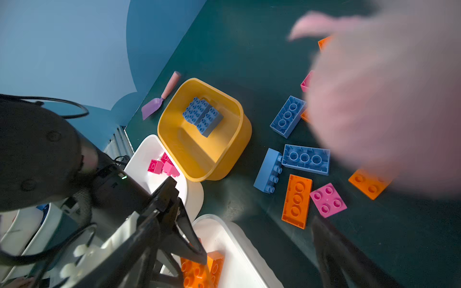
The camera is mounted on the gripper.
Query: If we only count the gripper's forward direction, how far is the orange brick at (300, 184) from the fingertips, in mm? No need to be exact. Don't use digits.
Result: One hundred nineteen millimetres
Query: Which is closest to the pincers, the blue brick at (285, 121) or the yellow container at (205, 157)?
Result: The blue brick
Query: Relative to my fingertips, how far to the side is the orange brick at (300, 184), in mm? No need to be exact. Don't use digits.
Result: One hundred four millimetres right
